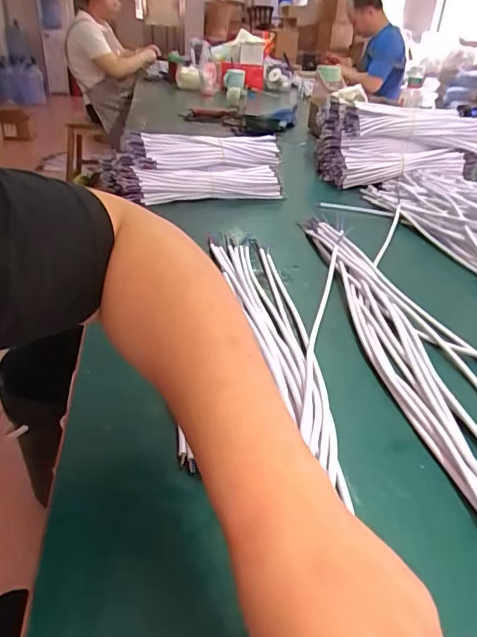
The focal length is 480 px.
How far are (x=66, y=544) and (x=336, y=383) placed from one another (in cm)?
27.6

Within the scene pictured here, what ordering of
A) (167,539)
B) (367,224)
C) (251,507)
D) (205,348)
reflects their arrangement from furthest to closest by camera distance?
1. (367,224)
2. (167,539)
3. (205,348)
4. (251,507)

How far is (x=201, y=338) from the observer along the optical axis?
27.0 cm

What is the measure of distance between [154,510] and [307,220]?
0.629m

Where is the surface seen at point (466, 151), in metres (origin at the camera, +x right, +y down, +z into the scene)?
(0.486, -0.356, 1.030)

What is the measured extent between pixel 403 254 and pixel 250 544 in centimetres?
70.0

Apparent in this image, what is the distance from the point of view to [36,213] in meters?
0.277

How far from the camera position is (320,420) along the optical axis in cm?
39.5

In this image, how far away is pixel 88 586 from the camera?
296mm

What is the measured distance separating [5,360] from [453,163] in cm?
103.9

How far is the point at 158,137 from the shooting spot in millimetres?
946

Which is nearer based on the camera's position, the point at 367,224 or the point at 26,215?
the point at 26,215

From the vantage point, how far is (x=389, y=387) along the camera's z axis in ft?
1.534

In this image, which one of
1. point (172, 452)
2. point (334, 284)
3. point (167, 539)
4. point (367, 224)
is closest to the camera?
point (167, 539)

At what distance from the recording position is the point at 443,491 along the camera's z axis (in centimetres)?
36.6

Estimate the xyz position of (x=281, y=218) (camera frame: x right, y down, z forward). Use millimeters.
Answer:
(83, -191, 927)

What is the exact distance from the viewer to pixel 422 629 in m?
0.197

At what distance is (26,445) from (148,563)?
0.861m

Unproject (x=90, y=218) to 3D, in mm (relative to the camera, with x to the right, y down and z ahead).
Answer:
(-91, -61, 297)

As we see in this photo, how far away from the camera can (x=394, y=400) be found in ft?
1.495

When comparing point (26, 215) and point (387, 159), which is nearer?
point (26, 215)

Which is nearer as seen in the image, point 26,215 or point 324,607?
point 324,607

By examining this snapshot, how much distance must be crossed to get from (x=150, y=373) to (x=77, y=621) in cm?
14.7
